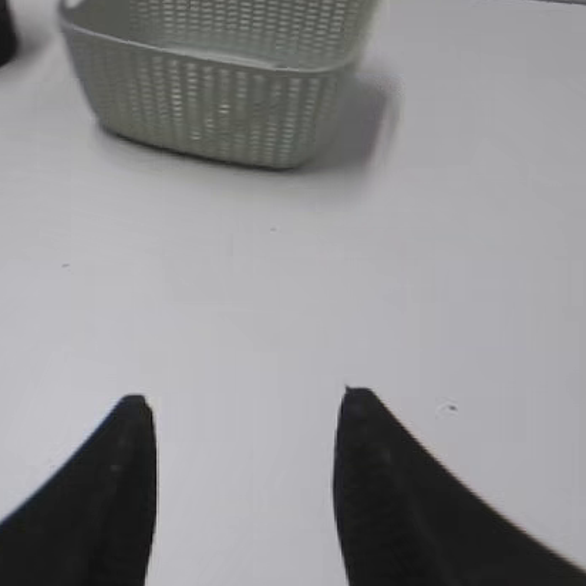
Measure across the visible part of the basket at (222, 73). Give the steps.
True span ≈ 18.1 cm
Edges: (78, 77), (349, 77)
Span in the image = 349 − 78 = 271 px
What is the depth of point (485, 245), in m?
0.45
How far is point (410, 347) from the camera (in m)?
0.40
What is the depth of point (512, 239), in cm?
45.3
